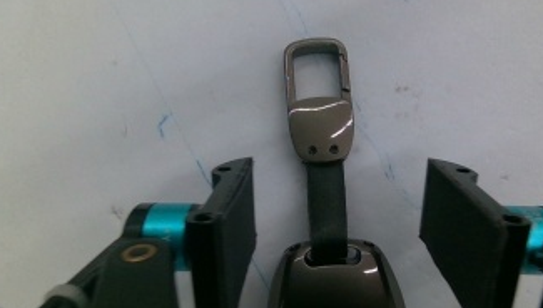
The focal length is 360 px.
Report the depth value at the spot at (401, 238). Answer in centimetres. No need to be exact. From the look of it, the spot at (401, 238) is 11 cm from the camera.
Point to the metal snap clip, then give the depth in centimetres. (318, 94), 12 cm
